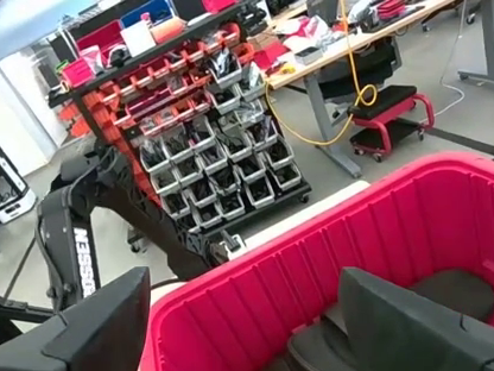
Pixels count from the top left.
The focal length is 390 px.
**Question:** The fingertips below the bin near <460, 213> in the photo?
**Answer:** Yes.

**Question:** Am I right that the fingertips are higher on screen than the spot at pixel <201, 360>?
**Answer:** Yes.

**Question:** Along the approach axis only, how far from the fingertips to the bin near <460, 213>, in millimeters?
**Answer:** About 328 millimeters along the axis.

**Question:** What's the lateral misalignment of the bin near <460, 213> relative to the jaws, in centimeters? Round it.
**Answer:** From here, 29 centimeters right.

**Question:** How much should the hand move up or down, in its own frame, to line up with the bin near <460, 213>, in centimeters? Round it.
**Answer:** It's 10 centimeters down.

